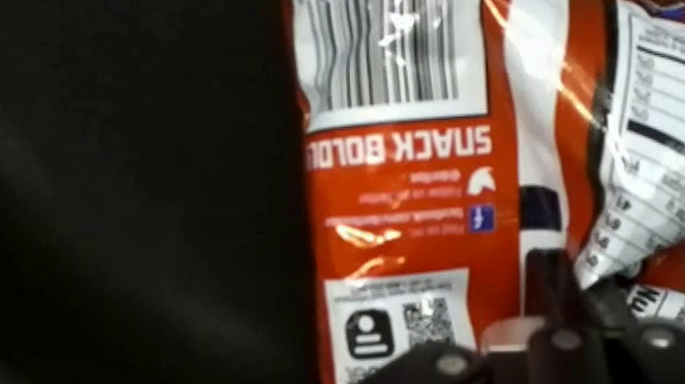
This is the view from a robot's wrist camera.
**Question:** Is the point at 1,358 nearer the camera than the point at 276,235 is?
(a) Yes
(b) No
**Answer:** (a)

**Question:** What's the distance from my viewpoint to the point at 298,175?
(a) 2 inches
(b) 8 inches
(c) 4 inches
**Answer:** (b)

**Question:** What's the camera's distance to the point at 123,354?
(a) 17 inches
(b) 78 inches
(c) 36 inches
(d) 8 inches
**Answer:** (d)

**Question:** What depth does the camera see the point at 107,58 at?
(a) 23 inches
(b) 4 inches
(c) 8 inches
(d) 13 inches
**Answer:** (c)

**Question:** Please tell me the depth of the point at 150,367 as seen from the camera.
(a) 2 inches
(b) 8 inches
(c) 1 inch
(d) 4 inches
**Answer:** (b)

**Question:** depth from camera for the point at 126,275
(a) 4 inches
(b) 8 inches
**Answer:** (b)

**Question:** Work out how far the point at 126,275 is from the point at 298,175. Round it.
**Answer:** 2 inches

